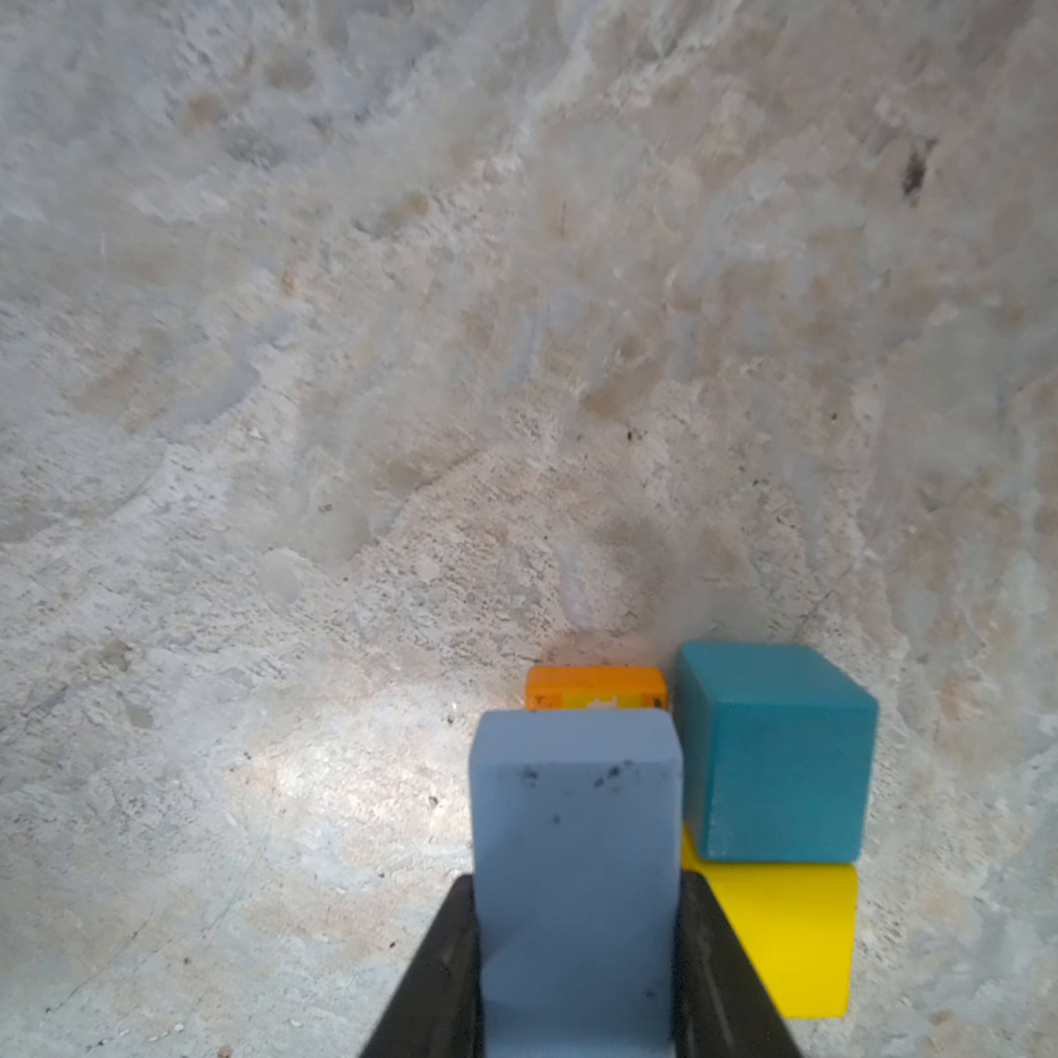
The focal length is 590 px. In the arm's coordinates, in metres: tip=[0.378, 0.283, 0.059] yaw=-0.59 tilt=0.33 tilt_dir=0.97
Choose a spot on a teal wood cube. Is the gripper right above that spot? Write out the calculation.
Teal wood cube: pixel (771, 751)
Going straight down, the gripper lands at: (572, 911)
Gap right in the picture ≈ 0.034 m
Gap up in the picture ≈ 0.019 m
Picture right, in the arm's axes = (cos(yaw), sin(yaw)) = (cos(-0.59), sin(-0.59)) = (0.831, -0.556)
Picture up, in the arm's axes = (-sin(yaw), cos(yaw)) = (0.556, 0.831)
Move = gap right * picture right + gap up * picture up = 0.034 * (0.831, -0.556) + 0.019 * (0.556, 0.831) = (0.039, -0.003) m
New position = tip + move = (0.378, 0.283) + (0.039, -0.003) = (0.417, 0.280) m
Length of the move = sqrt(0.039^2 + (-0.003)^2) = 0.039 m
Lined up (within 0.02 m)? 0.039 >= 0.02, so no
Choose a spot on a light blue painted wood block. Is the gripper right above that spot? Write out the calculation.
Light blue painted wood block: pixel (577, 795)
Going straight down, the gripper lands at: (572, 911)
Gap right in the picture ≈ 0.000 m
Gap up in the picture ≈ 0.023 m
Picture right, in the arm's axes = (cos(yaw), sin(yaw)) = (cos(-0.59), sin(-0.59)) = (0.831, -0.556)
Picture up, in the arm's axes = (-sin(yaw), cos(yaw)) = (0.556, 0.831)
Move = gap right * picture right + gap up * picture up = 0.000 * (0.831, -0.556) + 0.023 * (0.556, 0.831) = (0.013, 0.019) m
New position = tip + move = (0.378, 0.283) + (0.013, 0.019) = (0.391, 0.302) m
Length of the move = sqrt(0.013^2 + 0.019^2) = 0.023 m
Lined up (within 0.02 m)? 0.023 >= 0.02, so no
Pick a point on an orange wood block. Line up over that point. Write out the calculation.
Orange wood block: pixel (599, 685)
Going straight down, the gripper lands at: (572, 911)
Gap right in the picture ≈ 0.005 m
Gap up in the picture ≈ 0.025 m
Picture right, in the arm's axes = (cos(yaw), sin(yaw)) = (cos(-0.59), sin(-0.59)) = (0.831, -0.556)
Picture up, in the arm's axes = (-sin(yaw), cos(yaw)) = (0.556, 0.831)
Move = gap right * picture right + gap up * picture up = 0.005 * (0.831, -0.556) + 0.025 * (0.556, 0.831) = (0.018, 0.018) m
New position = tip + move = (0.378, 0.283) + (0.018, 0.018) = (0.396, 0.301) m
Length of the move = sqrt(0.018^2 + 0.018^2) = 0.025 m
Lined up to begin with (within 0.02 m)? 0.025 >= 0.02, so no
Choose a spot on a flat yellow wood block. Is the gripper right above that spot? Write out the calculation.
Flat yellow wood block: pixel (788, 945)
Going straight down, the gripper lands at: (572, 911)
Gap right in the picture ≈ 0.039 m
Gap up in the picture ≈ -0.016 m
Picture right, in the arm's axes = (cos(yaw), sin(yaw)) = (cos(-0.59), sin(-0.59)) = (0.831, -0.556)
Picture up, in the arm's axes = (-sin(yaw), cos(yaw)) = (0.556, 0.831)
Move = gap right * picture right + gap up * picture up = 0.039 * (0.831, -0.556) + (-0.016) * (0.556, 0.831) = (0.024, -0.035) m
New position = tip + move = (0.378, 0.283) + (0.024, -0.035) = (0.402, 0.248) m
Length of the move = sqrt(0.024^2 + (-0.035)^2) = 0.042 m
Lined up (within 0.02 m)? 0.042 >= 0.02, so no
